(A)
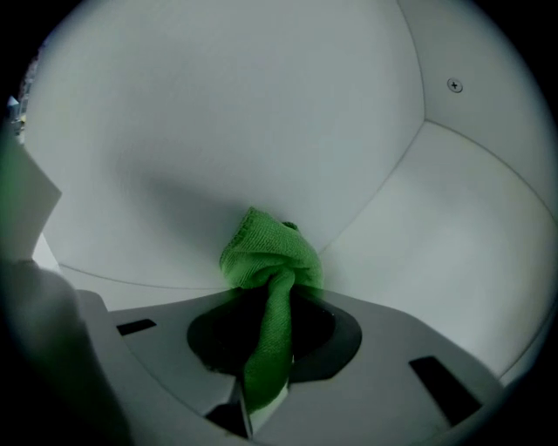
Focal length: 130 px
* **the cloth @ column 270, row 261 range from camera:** 10.2 centimeters
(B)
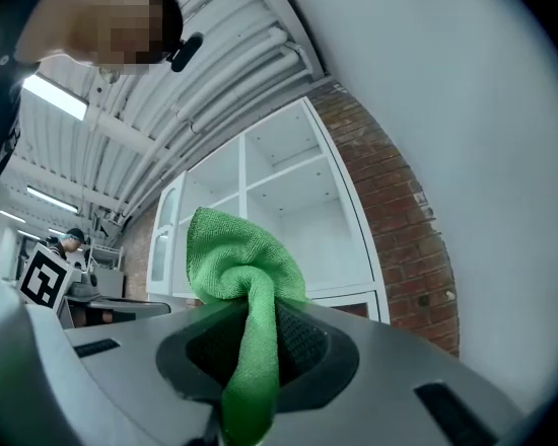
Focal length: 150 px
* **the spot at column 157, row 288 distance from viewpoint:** 56.3 centimeters
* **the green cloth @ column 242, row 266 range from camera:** 10.5 centimeters
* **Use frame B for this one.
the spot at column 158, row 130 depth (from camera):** 130.4 centimeters
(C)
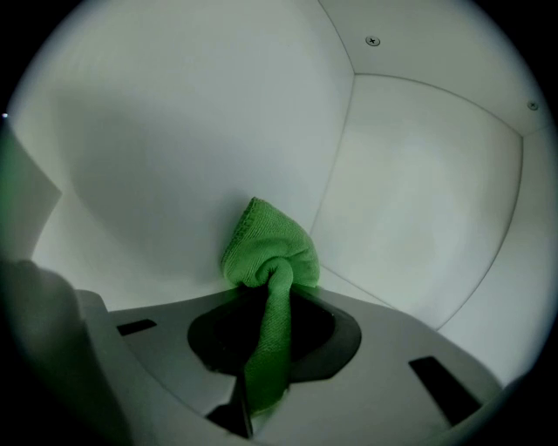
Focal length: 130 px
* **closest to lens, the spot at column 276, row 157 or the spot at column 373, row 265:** the spot at column 276, row 157
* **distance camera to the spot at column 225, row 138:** 6.6 centimeters
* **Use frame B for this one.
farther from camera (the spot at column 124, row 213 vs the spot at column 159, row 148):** the spot at column 124, row 213
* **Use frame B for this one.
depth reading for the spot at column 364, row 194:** 61.1 centimeters
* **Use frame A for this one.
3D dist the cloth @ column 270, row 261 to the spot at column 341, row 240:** 7.9 centimeters
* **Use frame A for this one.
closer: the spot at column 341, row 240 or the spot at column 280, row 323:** the spot at column 280, row 323
